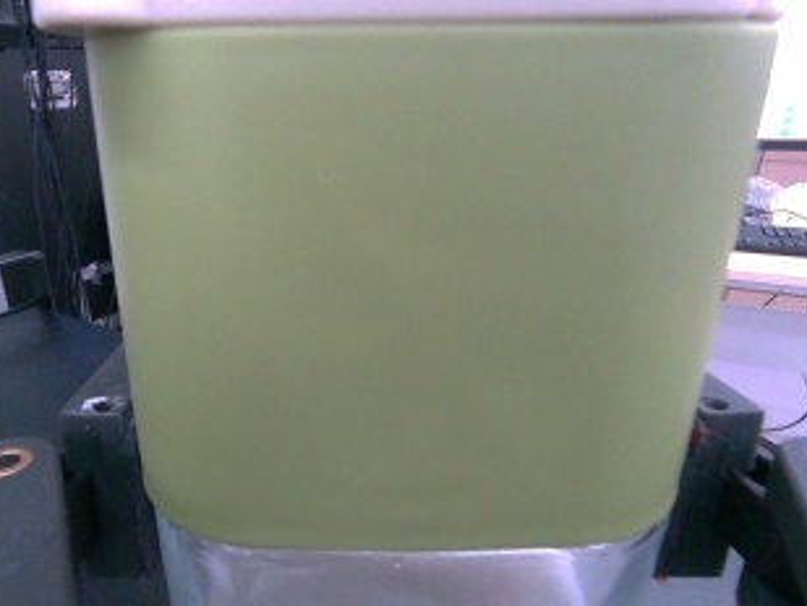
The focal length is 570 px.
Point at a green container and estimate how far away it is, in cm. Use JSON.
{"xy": [424, 202], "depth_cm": 5.2}
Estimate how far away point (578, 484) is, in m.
0.06
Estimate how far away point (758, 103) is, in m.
0.05
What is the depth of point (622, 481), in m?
0.06
